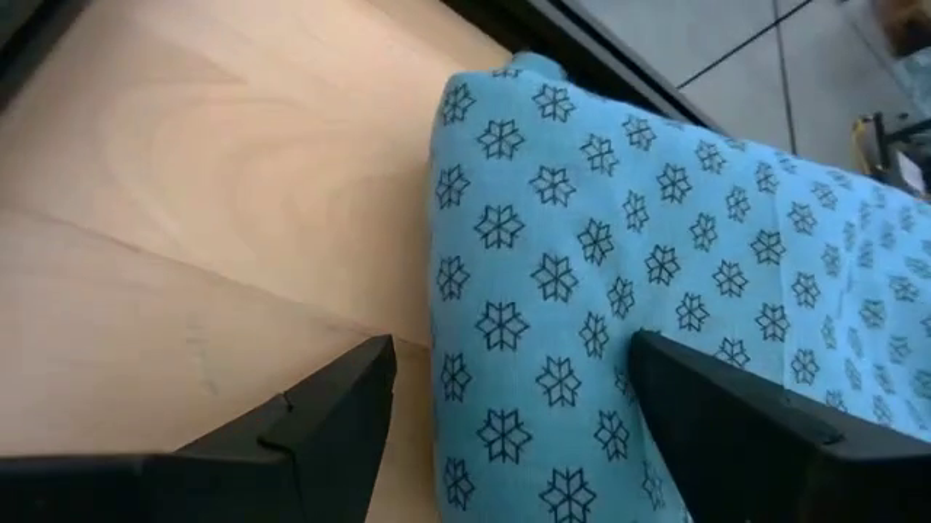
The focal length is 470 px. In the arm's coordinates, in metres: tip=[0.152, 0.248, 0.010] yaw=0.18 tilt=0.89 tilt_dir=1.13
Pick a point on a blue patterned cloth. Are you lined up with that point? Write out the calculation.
Blue patterned cloth: pixel (626, 223)
Spot straight below the gripper: (512, 348)
Offset right in the picture ≈ 0.012 m
Offset up in the picture ≈ 0.025 m
Picture right, in the arm's axes = (cos(yaw), sin(yaw)) = (cos(0.18), sin(0.18)) = (0.984, 0.179)
Picture up, in the arm's axes = (-sin(yaw), cos(yaw)) = (-0.179, 0.984)
Move = offset right · picture right + offset up · picture up = 0.012 · (0.984, 0.179) + 0.025 · (-0.179, 0.984) = (0.007, 0.027) m
Target = tip + move = (0.152, 0.248) + (0.007, 0.027) = (0.159, 0.275) m
Length of the move = √(0.007² + 0.027²) = 0.028 m
Lined up (within 0.02 m)? 0.028 ≥ 0.02, so no
